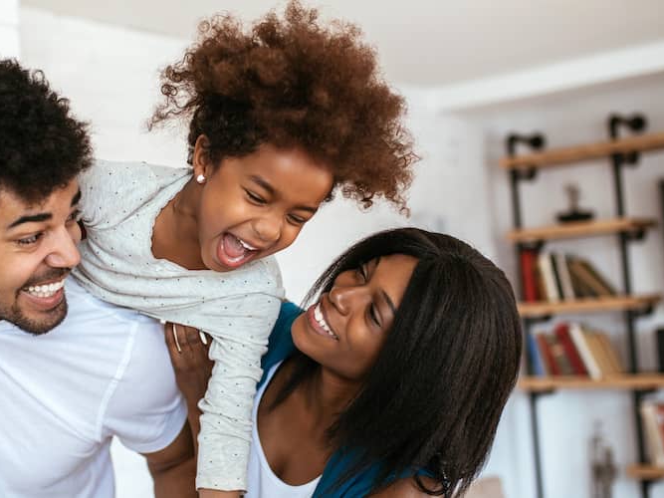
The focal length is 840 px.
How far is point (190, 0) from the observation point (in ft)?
10.8

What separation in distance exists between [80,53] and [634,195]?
127 inches

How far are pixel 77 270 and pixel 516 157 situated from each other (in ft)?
12.8

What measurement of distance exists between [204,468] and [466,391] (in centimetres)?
51

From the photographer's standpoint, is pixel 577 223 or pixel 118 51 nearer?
pixel 118 51

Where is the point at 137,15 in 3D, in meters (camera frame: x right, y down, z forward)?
(-0.80, -0.97, 3.43)

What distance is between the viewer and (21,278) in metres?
1.30

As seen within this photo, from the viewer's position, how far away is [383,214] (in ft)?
15.4

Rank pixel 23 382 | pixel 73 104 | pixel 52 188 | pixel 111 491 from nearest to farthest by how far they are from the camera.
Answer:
pixel 52 188
pixel 23 382
pixel 111 491
pixel 73 104

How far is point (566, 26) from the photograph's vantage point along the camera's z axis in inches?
154

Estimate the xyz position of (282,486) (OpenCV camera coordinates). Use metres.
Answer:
(-0.10, 0.47, 1.68)

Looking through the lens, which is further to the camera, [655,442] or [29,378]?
[655,442]

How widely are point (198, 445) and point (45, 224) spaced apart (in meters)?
0.53

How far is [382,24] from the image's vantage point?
3.74 metres

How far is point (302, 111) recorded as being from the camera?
1347 mm

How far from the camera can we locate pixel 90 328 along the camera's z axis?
61.5 inches

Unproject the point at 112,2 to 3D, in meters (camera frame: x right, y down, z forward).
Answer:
(-0.86, -0.97, 3.26)

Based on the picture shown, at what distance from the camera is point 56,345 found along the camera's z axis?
153 centimetres

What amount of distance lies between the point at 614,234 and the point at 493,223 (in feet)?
2.46

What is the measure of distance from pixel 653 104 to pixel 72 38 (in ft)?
10.7

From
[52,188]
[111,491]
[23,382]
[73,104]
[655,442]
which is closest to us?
[52,188]

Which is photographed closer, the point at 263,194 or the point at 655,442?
the point at 263,194

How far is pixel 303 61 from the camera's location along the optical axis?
1375 mm
